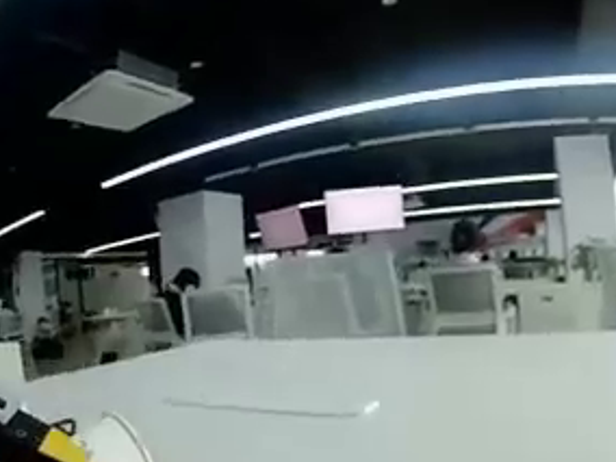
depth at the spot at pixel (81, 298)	488 centimetres
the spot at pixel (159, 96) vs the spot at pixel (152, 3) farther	The spot at pixel (159, 96)
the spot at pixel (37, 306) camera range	465 centimetres
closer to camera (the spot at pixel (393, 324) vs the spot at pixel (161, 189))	The spot at pixel (393, 324)
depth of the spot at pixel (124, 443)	25 centimetres
